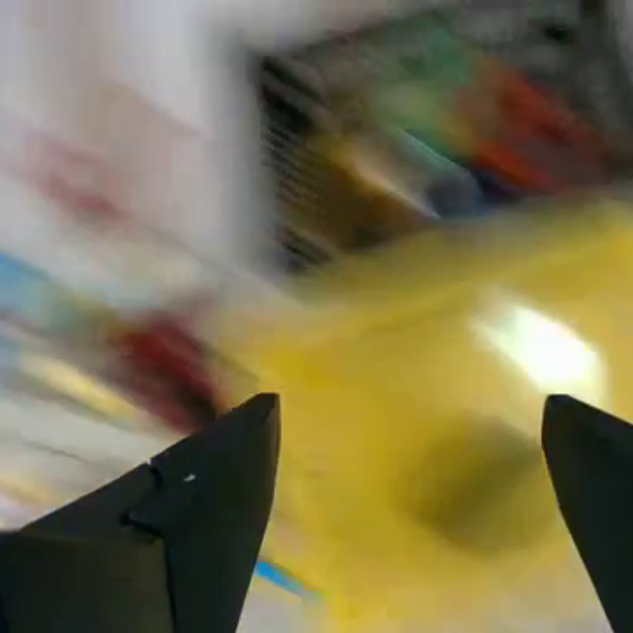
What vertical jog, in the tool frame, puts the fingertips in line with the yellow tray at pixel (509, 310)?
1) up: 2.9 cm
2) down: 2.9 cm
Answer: 2) down: 2.9 cm
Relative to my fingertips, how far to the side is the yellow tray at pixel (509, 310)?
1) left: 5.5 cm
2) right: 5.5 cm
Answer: 2) right: 5.5 cm
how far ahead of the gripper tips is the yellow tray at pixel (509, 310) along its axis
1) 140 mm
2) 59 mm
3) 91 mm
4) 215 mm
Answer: 1) 140 mm
